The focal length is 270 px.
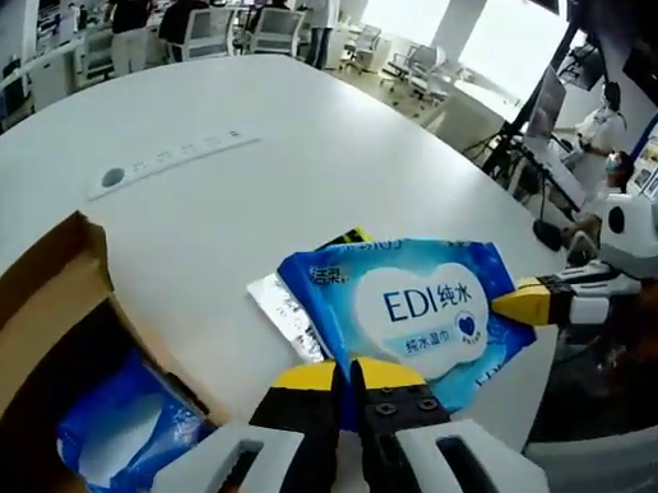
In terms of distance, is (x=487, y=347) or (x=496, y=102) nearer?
(x=487, y=347)

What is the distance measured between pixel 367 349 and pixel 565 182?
766 mm

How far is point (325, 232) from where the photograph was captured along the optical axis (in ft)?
1.04

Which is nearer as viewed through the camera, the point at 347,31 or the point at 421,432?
the point at 421,432

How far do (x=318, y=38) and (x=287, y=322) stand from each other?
12.455 feet

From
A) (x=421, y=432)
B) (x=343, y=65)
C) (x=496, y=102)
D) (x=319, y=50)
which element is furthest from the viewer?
(x=343, y=65)

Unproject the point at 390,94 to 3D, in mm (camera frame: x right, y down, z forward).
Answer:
(880, -2248, 3470)

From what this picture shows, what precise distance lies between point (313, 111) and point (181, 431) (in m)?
0.58

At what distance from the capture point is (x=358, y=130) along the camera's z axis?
20.50 inches

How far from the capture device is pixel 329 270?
0.14 metres

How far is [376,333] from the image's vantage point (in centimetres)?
12.7

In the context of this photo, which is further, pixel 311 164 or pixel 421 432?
pixel 311 164

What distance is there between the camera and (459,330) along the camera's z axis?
14.8 cm

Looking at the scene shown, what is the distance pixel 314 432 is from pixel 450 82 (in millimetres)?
2383

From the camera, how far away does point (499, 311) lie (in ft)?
0.56

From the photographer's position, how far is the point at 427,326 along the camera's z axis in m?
0.14

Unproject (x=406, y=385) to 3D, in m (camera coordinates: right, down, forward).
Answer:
(0.027, 0.050, 0.085)

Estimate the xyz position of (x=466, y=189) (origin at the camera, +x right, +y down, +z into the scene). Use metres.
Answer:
(0.275, -0.116, 0.486)

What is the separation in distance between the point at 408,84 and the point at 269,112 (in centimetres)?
365.8

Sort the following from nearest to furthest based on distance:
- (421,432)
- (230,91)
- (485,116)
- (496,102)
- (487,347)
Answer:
(421,432)
(487,347)
(230,91)
(485,116)
(496,102)

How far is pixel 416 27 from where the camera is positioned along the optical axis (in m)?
3.45

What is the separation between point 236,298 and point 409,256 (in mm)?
162

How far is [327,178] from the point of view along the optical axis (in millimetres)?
384
